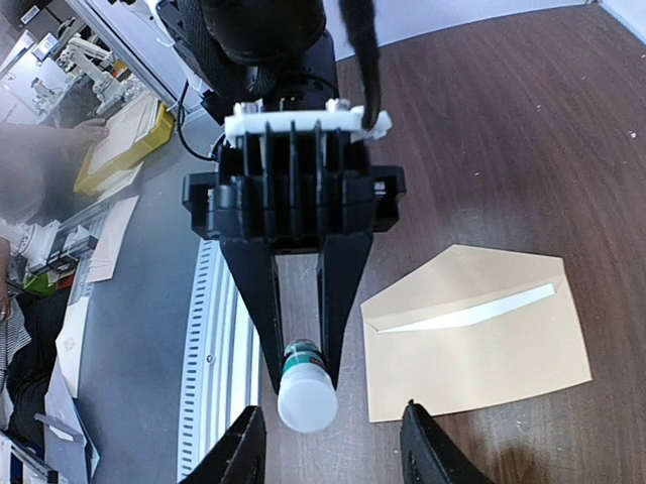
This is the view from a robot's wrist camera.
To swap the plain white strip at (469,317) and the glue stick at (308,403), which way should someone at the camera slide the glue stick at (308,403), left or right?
right
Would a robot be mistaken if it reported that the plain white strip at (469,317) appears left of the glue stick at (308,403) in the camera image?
yes
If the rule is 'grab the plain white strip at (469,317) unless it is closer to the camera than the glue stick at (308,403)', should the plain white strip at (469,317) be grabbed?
yes
